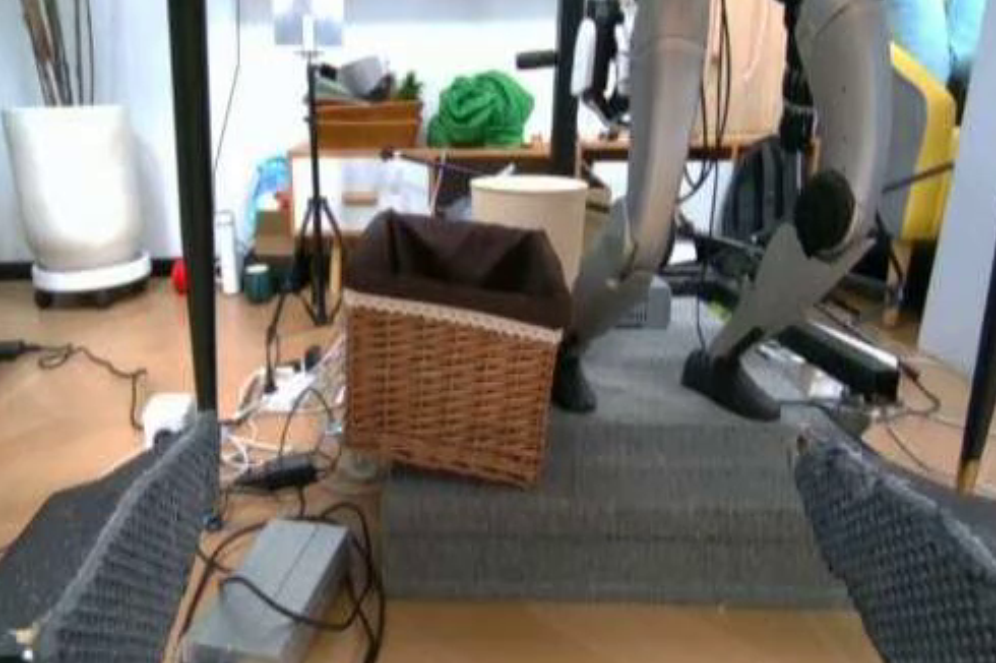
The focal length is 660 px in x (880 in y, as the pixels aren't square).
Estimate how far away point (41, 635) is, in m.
0.07
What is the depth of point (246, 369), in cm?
173.7
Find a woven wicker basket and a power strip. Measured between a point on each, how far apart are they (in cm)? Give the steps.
Woven wicker basket: pixel (450, 383), depth ≈ 92.3 cm
Power strip: pixel (297, 560), depth ≈ 93.2 cm
Gap across the image ≈ 28.6 cm
Depth gap = 93.2 - 92.3 = 0.9 cm
Straight-line distance = √(gap across the image² + depth gap²) = √(28.6² + 0.9²) = 28.6 cm
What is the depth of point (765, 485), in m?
0.96
